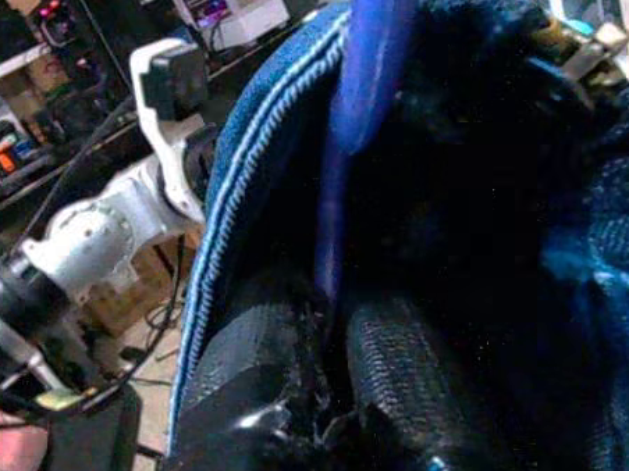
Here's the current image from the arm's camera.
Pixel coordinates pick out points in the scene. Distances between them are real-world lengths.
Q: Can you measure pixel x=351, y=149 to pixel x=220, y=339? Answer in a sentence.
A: A string stretched from pixel x=351, y=149 to pixel x=220, y=339 would measure 3.0 cm.
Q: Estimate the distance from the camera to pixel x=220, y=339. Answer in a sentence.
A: Looking through the camera, pixel x=220, y=339 is about 7.1 cm away.
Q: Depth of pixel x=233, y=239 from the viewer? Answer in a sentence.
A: In camera coordinates, pixel x=233, y=239 has a depth of 7.9 cm.
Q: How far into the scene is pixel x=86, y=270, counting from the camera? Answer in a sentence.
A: Pixel x=86, y=270 has a depth from the camera of 35.5 cm.
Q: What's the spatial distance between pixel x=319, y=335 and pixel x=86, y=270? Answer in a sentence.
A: The distance of pixel x=319, y=335 from pixel x=86, y=270 is about 31.8 cm.
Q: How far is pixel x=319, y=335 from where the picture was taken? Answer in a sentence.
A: The estimated depth of pixel x=319, y=335 from the camera is 7.3 cm.
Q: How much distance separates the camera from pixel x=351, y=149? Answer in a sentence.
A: Along the camera's viewing axis, pixel x=351, y=149 is 7.5 cm out.
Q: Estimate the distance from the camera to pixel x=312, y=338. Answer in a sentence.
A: From the viewpoint of this photo, pixel x=312, y=338 is 7.0 cm away.
